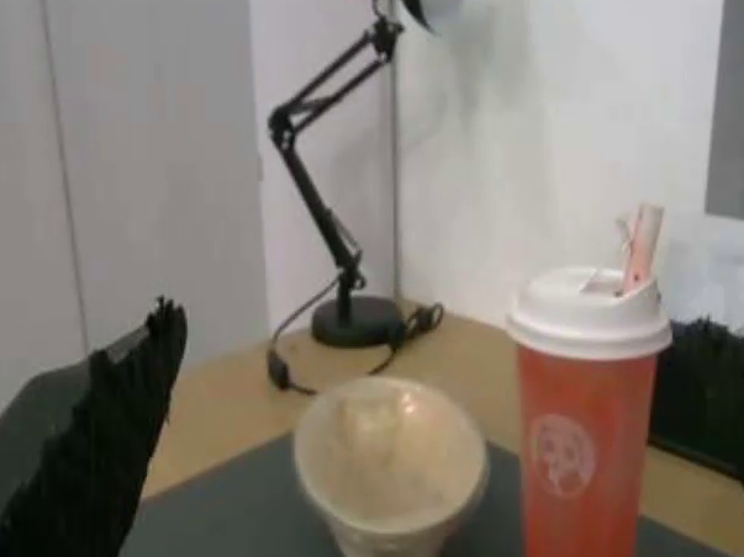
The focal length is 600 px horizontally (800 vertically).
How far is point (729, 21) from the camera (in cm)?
69.4
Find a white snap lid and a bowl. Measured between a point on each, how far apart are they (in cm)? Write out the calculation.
White snap lid: at (575, 314), depth ≈ 31.2 cm
Bowl: at (390, 456), depth ≈ 55.1 cm
Difference in the image plane ≈ 13.3 cm
Depth difference = 55.1 - 31.2 = 23.9 cm
Distance = sqrt(difference in the image plane^2 + depth difference^2) = sqrt(13.3^2 + 23.9^2) = 27.4 cm
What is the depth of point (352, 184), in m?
1.129
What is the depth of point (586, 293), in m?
0.326
